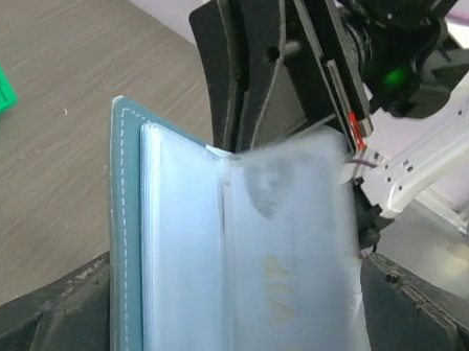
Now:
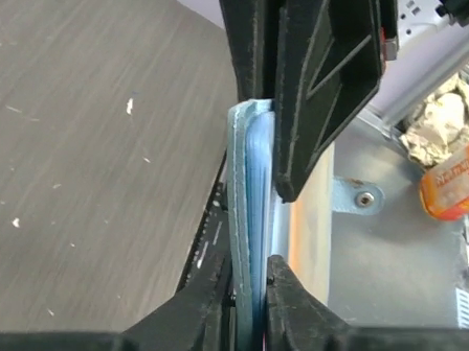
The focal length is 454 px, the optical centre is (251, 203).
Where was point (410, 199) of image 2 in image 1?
out of view
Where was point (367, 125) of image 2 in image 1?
[443, 220]
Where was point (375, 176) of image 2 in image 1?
[450, 272]
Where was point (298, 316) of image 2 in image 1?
on the gripper
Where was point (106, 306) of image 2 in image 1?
out of view
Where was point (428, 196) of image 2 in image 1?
out of view
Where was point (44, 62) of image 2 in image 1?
hidden
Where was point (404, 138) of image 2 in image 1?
out of view
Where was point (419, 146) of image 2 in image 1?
out of view
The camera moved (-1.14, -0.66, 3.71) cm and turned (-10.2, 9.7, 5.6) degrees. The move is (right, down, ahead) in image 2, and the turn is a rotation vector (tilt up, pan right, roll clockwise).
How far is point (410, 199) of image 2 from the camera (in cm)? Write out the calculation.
Same point in image 1: out of view, so can't triangulate
Depth ≈ 85.5 cm
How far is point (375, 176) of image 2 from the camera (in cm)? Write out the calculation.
Same point in image 1: (450, 272)
Lens distortion: small
Corrected for the turn = (450, 272) rotated by (10.2, -9.7, -5.6) degrees = (364, 174)
Parallax in x = 364 − 375 = -11 px
Pixels from centre = 364 − 251 = 113 px
Depth = (focal length × move right − pixels from centre × move ahead) ÷ parallax = (454 × (-1.14) − 113 × 3.71) ÷ (-11) = (-517.56 − 419.23) ÷ (-11) = -936.79 ÷ (-11) = 85.2 cm
